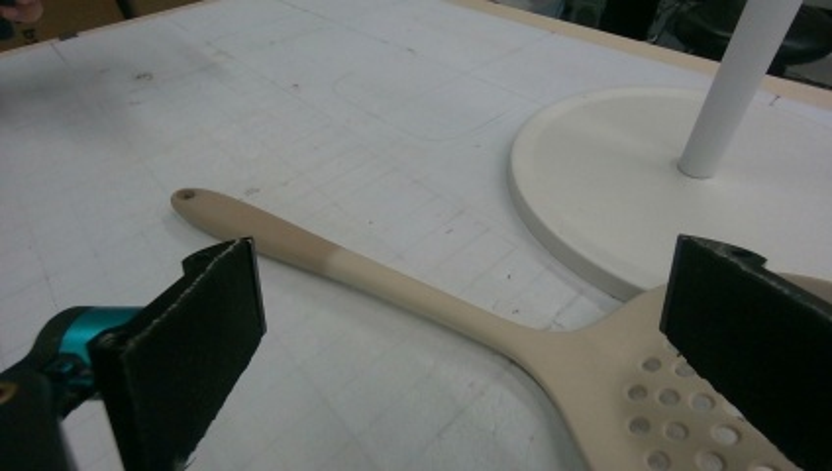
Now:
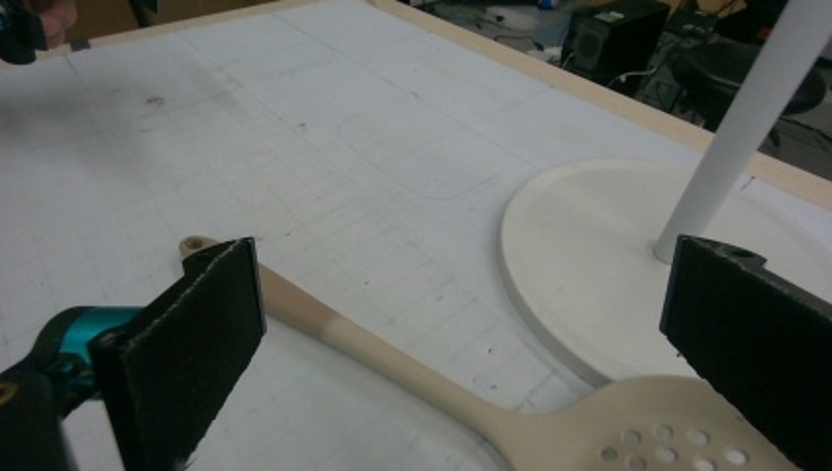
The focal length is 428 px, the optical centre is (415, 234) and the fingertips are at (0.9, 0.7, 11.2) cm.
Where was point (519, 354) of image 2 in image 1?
[540, 277]
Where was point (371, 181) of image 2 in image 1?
[370, 129]
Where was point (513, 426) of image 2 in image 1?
[541, 347]
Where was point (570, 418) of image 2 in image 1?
[599, 335]
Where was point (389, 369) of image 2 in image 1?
[401, 299]
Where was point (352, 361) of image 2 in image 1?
[361, 298]
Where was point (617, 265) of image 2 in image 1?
[640, 184]
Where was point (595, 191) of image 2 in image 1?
[608, 118]
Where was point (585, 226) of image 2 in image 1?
[601, 151]
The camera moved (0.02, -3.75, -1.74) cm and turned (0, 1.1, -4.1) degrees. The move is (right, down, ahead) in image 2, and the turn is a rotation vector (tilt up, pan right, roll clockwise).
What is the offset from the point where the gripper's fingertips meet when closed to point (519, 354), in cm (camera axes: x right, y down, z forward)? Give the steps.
Match in image 1: (540, 277)
Lens distortion: small
With the camera's turn undone = (540, 277) rotated by (0, -1.1, 4.1) degrees = (528, 285)
Shift in y = 285 − 354 = -69 px
Pixels from centre = 285 − 234 = 51 px
Depth = (focal length × move down − pixels from centre × move ahead) ÷ shift = (428 × (-3.75) − 51 × (-1.74)) ÷ (-69) = (-1605 − (-88.74)) ÷ (-69) = -1516.26 ÷ (-69) = 22.0 cm
Right of the camera = (x − centre x) × depth ÷ focal length = (519 − 415) × 22.0 ÷ 428 = 5.3 cm
Down from the camera = (y − centre y) × depth ÷ focal length = (354 − 234) × 22.0 ÷ 428 = 6.2 cm
From the fingertips = (right, down, depth) − fingertips = (5.3, 6.2, 22.0) − (0.9, 0.7, 11.2) = (4.4, 5.5, 10.8) cm
Between the fingers? no
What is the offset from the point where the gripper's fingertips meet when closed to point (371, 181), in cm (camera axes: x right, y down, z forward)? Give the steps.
Match in image 1: (370, 129)
Lens distortion: small
With the camera's turn undone = (370, 129) rotated by (0, -1.1, 4.1) degrees = (369, 126)
Shift in y = 126 − 181 = -55 px
Pixels from centre = 126 − 234 = -108 px
Depth = (focal length × move down − pixels from centre × move ahead) ÷ shift = (428 × (-3.75) − (-108) × (-1.74)) ÷ (-55) = (-1605 − 187.92) ÷ (-55) = -1792.92 ÷ (-55) = 32.6 cm
Right of the camera = (x − centre x) × depth ÷ focal length = (371 − 415) × 32.6 ÷ 428 = -3.4 cm
Down from the camera = (y − centre y) × depth ÷ focal length = (181 − 234) × 32.6 ÷ 428 = -4.0 cm
From the fingertips = (right, down, depth) − fingertips = (-3.4, -4.0, 32.6) − (0.9, 0.7, 11.2) = (-4.3, -4.7, 21.4) cm
Between the fingers? no
